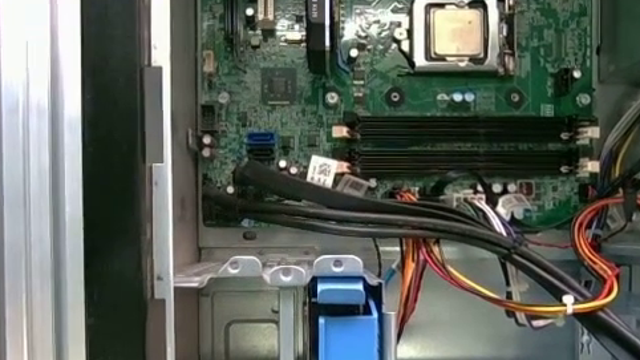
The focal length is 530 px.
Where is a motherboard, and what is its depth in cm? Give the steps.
Location: (383, 55)
Edges: (201, 72), (592, 72)
Size in the image = 592 - 201 = 391 px
Actual size ~ 24.5 cm
Distance = focal length * actual size / size in the image = 530 * 24.5 / 391 = 33.2 cm
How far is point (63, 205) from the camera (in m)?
0.34
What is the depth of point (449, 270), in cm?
26.4
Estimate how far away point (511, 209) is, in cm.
31.6
